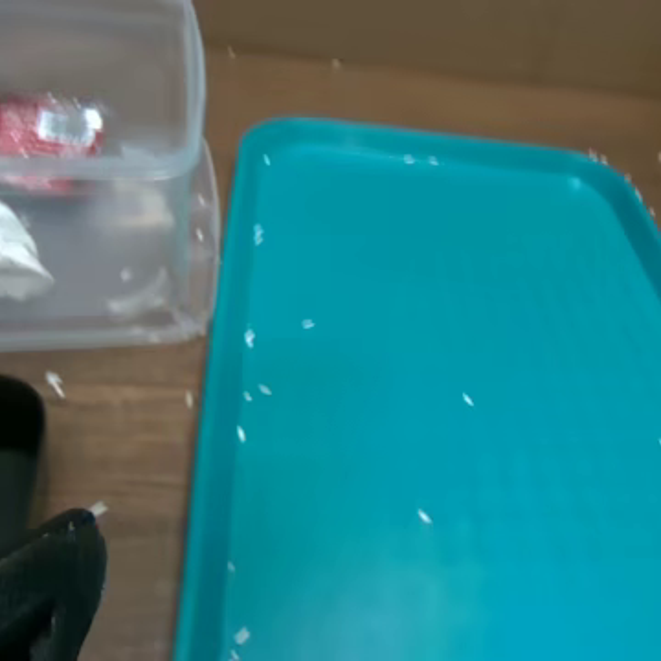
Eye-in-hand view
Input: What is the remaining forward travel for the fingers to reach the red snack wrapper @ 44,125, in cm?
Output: Roughly 29.7 centimeters ahead of the tips.
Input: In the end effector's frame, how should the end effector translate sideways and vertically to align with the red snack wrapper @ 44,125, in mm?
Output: Shift 205 millimeters left and 28 millimeters up.
